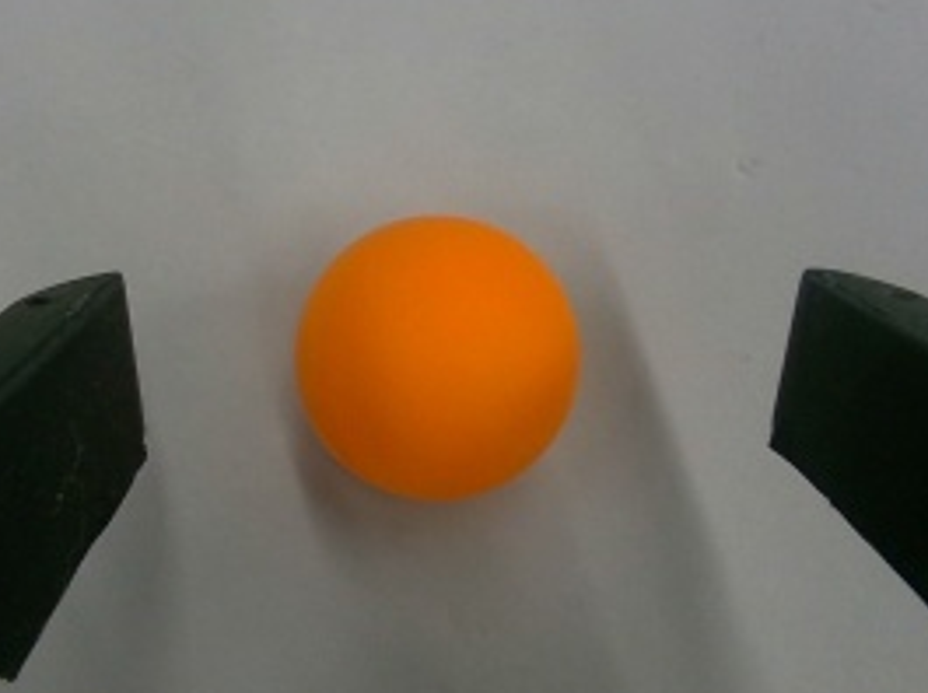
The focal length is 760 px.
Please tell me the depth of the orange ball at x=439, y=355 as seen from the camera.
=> Approximately 9.3 cm.
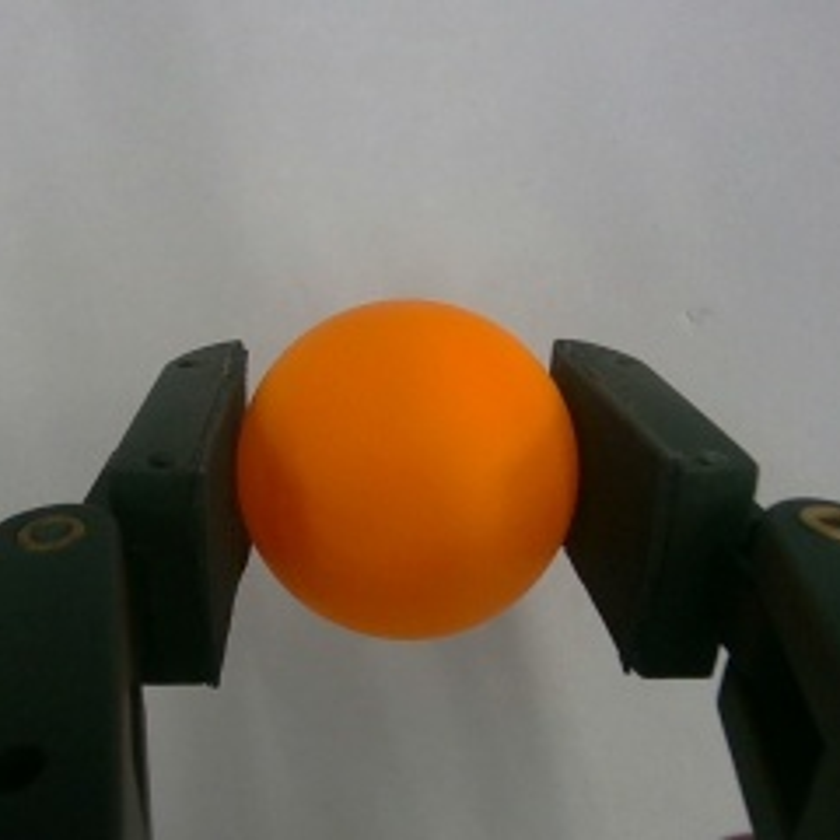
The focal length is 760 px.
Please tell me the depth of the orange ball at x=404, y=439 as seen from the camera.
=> Approximately 8.7 cm.
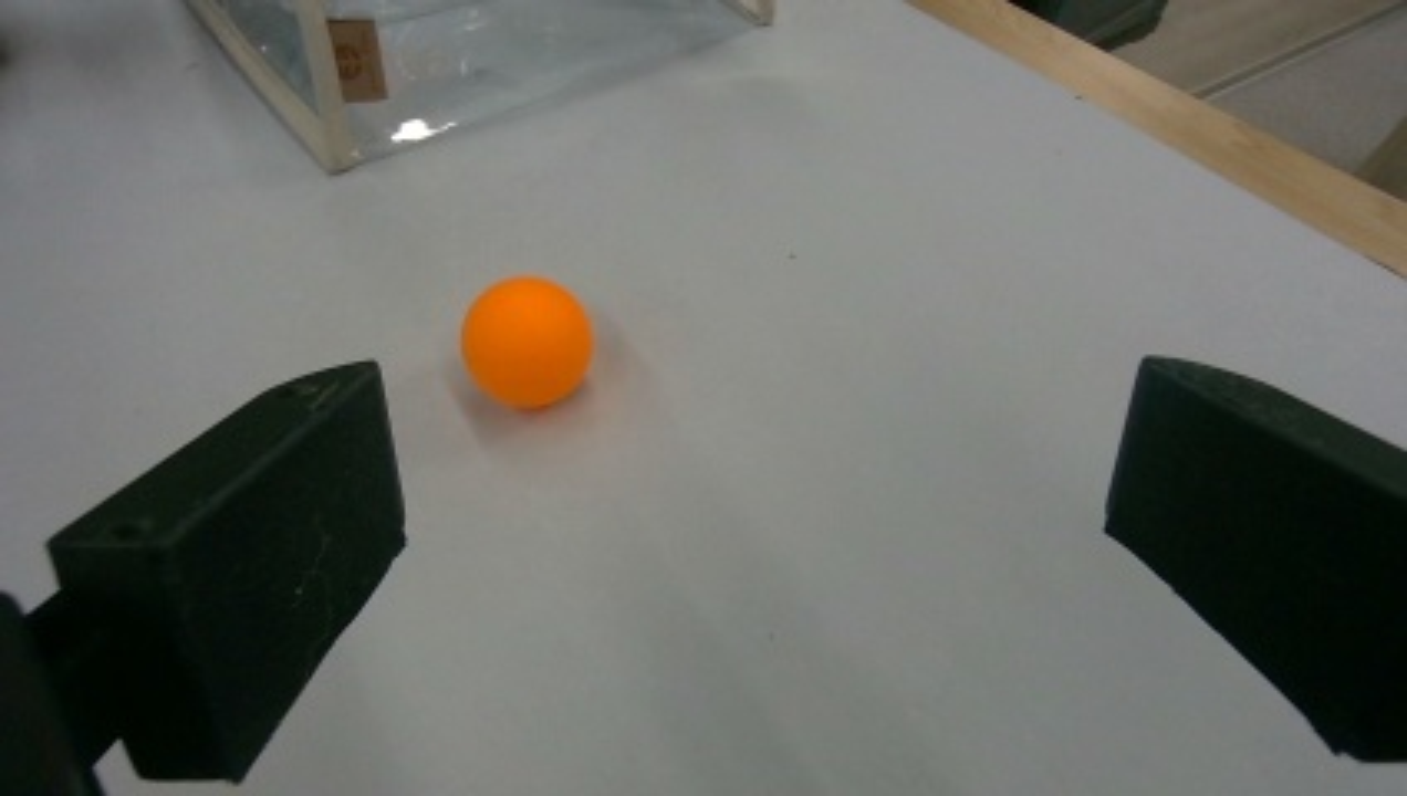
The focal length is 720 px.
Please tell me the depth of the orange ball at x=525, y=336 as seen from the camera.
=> Approximately 20.9 cm.
